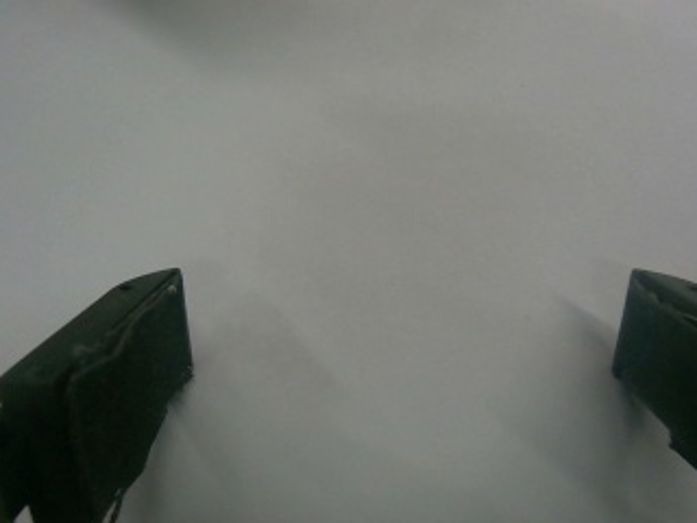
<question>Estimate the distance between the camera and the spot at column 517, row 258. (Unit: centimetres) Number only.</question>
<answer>12.6</answer>
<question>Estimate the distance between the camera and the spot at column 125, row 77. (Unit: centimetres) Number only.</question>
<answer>15.4</answer>
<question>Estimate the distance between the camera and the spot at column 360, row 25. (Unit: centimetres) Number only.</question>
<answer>15.6</answer>
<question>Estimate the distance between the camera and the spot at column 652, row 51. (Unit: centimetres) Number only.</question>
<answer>15.3</answer>
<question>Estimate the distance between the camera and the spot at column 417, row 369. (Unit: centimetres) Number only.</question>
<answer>11.5</answer>
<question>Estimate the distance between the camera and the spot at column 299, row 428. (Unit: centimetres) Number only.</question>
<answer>10.8</answer>
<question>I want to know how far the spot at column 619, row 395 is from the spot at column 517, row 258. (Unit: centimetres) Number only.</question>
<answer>4.2</answer>
